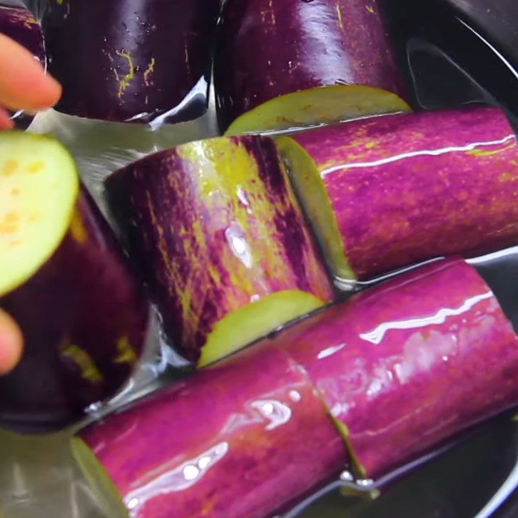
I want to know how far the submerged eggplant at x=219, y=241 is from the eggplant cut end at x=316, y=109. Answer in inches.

Just about 2.6 in.

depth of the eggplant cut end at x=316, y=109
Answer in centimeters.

Approximately 31.5 cm.

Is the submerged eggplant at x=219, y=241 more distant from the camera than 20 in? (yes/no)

no

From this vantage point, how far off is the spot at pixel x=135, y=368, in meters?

About 0.287 m.

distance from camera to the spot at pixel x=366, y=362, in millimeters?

Approximately 261 mm.

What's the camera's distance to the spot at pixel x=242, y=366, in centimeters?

About 26.4 cm from the camera.

